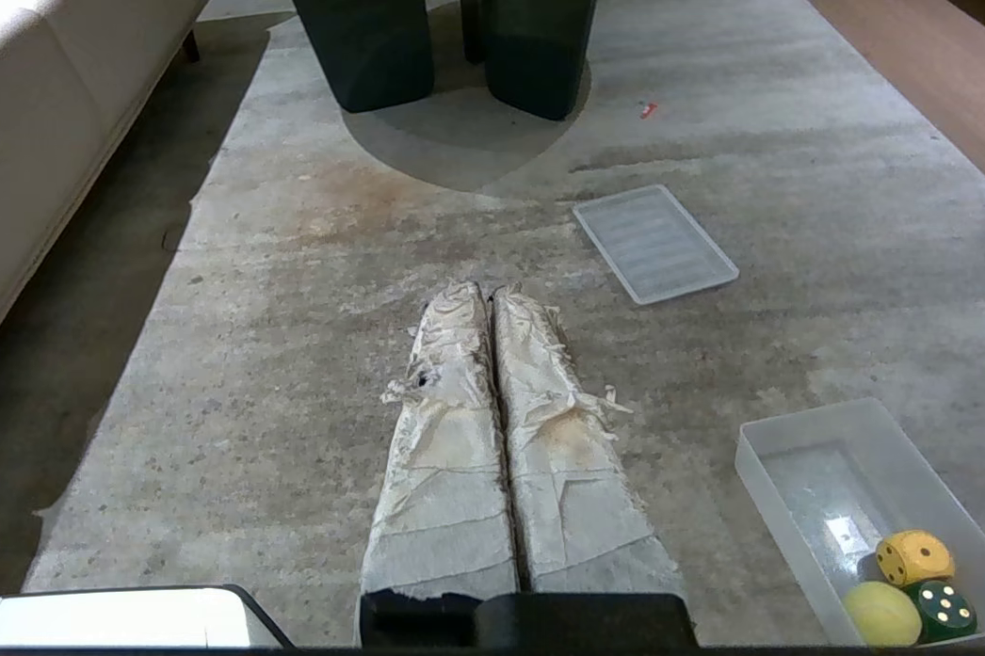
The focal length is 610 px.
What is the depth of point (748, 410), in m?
0.838
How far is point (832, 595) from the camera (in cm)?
62.5
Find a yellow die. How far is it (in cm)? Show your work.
Position in the image: (915, 558)
Endpoints: (908, 530), (920, 581)
Size in the image = √((920 − 908)² + (581 − 530)²) = 52 px
True size ≈ 5.3 cm
Depth = focal length × true size / size in the image = 610 × 5.3 / 52 = 62.2 cm
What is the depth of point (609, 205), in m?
1.154
